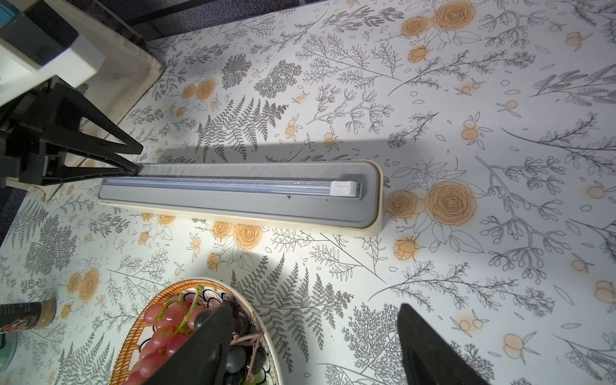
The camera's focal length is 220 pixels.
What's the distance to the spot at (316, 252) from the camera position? About 225 millimeters.
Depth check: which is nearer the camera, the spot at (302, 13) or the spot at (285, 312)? The spot at (285, 312).
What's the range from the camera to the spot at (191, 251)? About 282 millimeters.
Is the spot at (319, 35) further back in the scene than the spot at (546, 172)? Yes.
